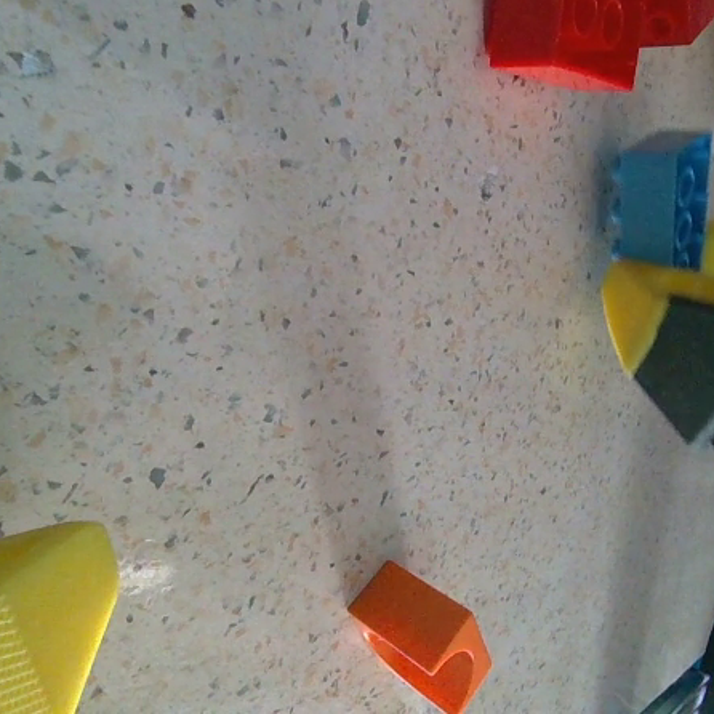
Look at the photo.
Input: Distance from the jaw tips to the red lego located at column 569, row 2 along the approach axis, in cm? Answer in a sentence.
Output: The remaining forward travel before the fingers are even with the red lego located at column 569, row 2 is 10.5cm.
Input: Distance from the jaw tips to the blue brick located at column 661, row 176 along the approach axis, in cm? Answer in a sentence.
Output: The remaining forward travel before the fingers are even with the blue brick located at column 661, row 176 is 14.9cm.
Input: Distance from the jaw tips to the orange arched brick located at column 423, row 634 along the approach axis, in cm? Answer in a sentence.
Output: The remaining forward travel before the fingers are even with the orange arched brick located at column 423, row 634 is 4.3cm.
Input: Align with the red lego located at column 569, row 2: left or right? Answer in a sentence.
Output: Aligning the TCP with the red lego located at column 569, row 2 requires a shift to the right.
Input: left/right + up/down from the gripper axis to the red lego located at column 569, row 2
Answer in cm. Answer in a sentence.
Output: It's 3.6cm to the right and 7.5cm up in the gripper's frame.
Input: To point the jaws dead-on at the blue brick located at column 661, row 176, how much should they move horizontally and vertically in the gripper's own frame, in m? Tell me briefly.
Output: Move the gripper 0.082m to the right and 0.022m up.
